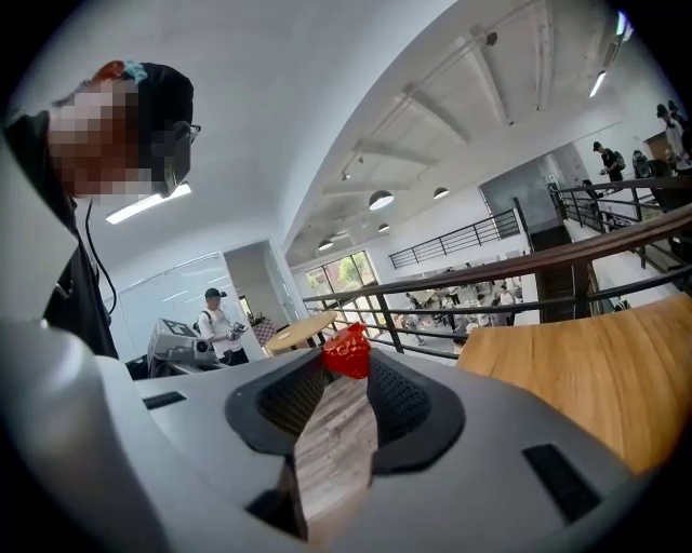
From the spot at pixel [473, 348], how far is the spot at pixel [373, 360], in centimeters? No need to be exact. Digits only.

52

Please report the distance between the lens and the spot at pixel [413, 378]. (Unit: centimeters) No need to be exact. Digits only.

7

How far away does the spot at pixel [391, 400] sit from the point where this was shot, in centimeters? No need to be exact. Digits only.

8

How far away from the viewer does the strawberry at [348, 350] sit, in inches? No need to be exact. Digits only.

4

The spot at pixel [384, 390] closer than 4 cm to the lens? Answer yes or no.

No.

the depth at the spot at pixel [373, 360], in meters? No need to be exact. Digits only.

0.10

